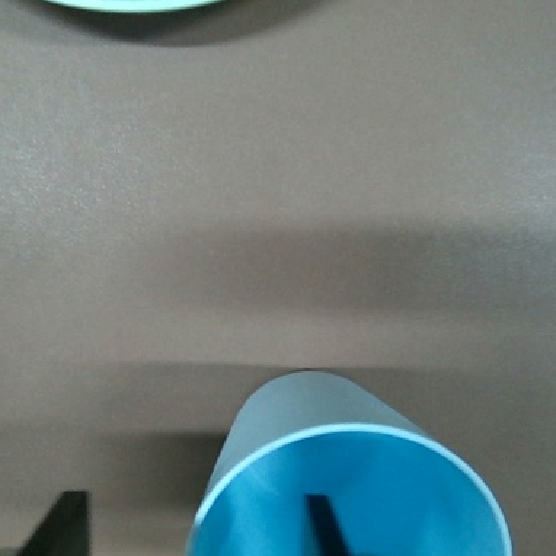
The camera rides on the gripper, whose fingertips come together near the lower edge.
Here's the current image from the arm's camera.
- Euclidean distance to the paler blue cup from fingertips: 5.9 centimeters
